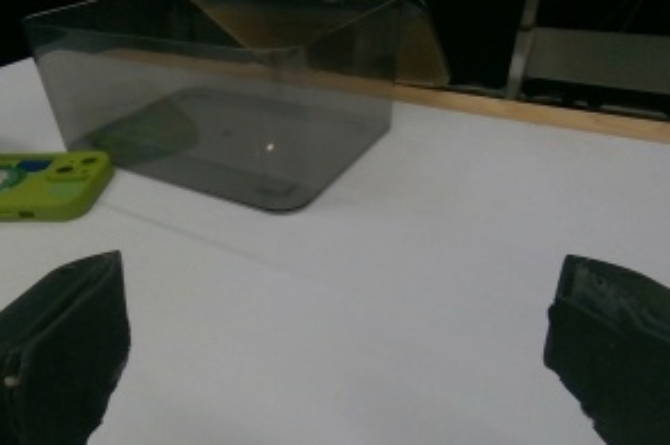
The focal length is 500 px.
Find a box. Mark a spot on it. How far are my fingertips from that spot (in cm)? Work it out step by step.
Where the fingertips would meet: at (325, 280), depth ≈ 11.2 cm
Box: at (221, 79), depth ≈ 27.3 cm
Ahead = object depth − fingertip depth = 27.3 − 11.2 = 16.1 cm
Right of the fingertips ≈ -4.4 cm
Down from the fingertips ≈ -10.1 cm
Distance = √(ahead² + right² + down²) = √(16.1² + (-4.4)² + (-10.1)²) = 19.5 cm
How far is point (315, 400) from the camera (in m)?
0.198
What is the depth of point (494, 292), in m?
0.241
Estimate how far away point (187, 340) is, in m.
0.227
